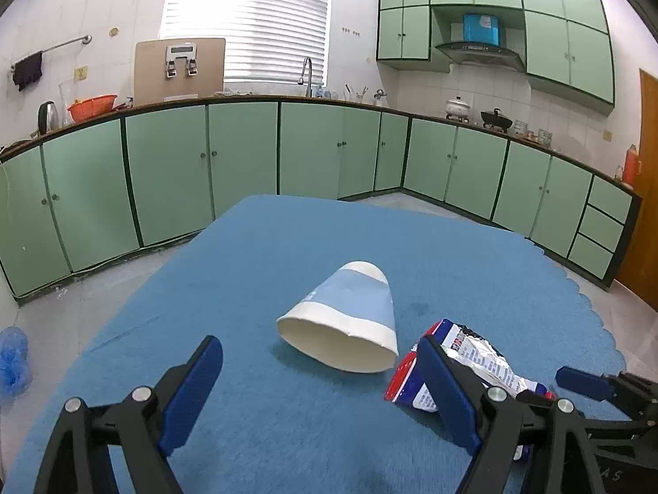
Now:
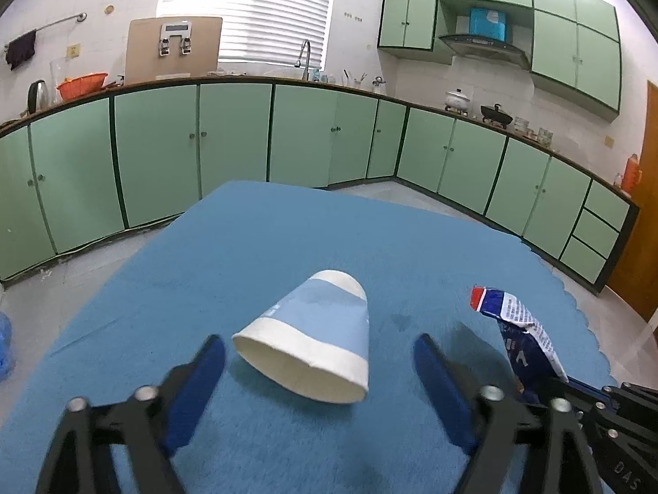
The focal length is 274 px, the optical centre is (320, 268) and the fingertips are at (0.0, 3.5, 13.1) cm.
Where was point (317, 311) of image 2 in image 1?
[350, 294]
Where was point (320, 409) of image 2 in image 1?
[357, 378]
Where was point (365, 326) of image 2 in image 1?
[390, 305]
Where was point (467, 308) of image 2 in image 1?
[478, 300]
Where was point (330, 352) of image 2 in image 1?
[364, 325]
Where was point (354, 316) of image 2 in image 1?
[381, 297]
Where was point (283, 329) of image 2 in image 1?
[322, 309]
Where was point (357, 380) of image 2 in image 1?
[388, 346]
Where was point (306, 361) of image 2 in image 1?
[345, 332]
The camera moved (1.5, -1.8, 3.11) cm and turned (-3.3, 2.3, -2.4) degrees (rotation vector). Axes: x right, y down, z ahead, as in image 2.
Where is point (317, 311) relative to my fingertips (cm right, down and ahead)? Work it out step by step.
In image 1: (350, 294)
Lens distortion: small
Without the rotation = (350, 294) rotated by (3.3, -2.3, 2.4) degrees = (338, 279)
Disparity in y = 279 - 311 = -32 px
Pixels from centre = 279 - 268 = 11 px
Depth = (focal length · move down - pixels from centre · move ahead) / disparity = (274 · (-1.8) - 11 · 3.11) / (-32) = (-493.2 - 34.21) / (-32) = -527.41 / (-32) = 16.5 cm
Right of the camera = (x - centre x) · depth / focal length = (317 - 320) · 16.5 / 274 = -0.2 cm
Down from the camera = (y - centre y) · depth / focal length = (311 - 268) · 16.5 / 274 = 2.6 cm
From the fingertips = (right, down, depth) - fingertips = (-0.2, 2.6, 16.5) - (0.0, 3.5, 13.1) = (-0.2, -0.9, 3.4) cm
Would the fingertips close on that exact spot? no
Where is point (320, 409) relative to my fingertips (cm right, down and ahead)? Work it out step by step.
In image 1: (357, 378)
Lens distortion: too large to triangulate
Estimated depth ≈ 14.9 cm
Right of the camera ≈ 0.0 cm
Down from the camera ≈ 8.4 cm
From the fingertips = (right, down, depth) - fingertips = (0.0, 8.4, 14.9) - (0.0, 3.5, 13.1) = (0.0, 4.9, 1.8) cm
Would the fingertips close on that exact spot? no
